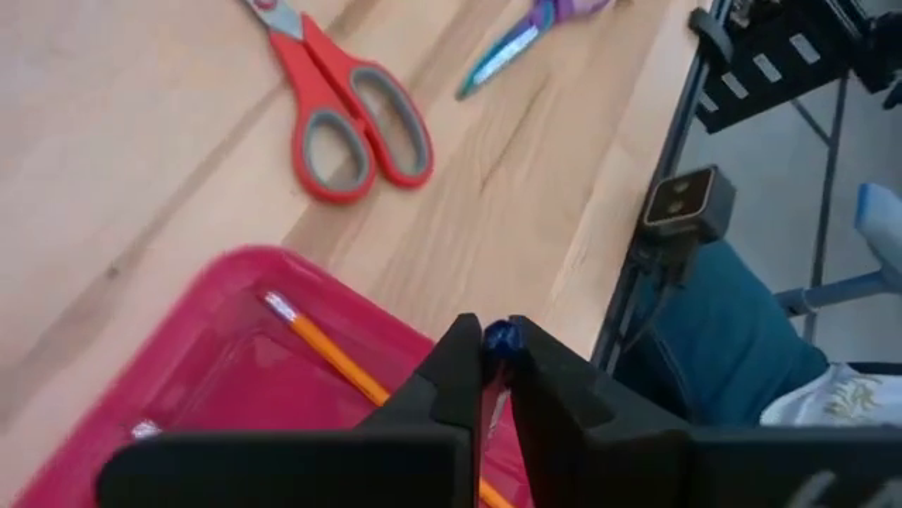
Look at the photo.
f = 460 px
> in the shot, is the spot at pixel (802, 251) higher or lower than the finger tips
higher
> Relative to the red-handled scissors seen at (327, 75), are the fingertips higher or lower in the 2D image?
lower
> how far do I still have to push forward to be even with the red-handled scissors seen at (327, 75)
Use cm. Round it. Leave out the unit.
15
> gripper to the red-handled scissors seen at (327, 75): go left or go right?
left
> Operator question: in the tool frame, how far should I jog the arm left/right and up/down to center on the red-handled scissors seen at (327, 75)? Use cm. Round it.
7 to the left, 6 up
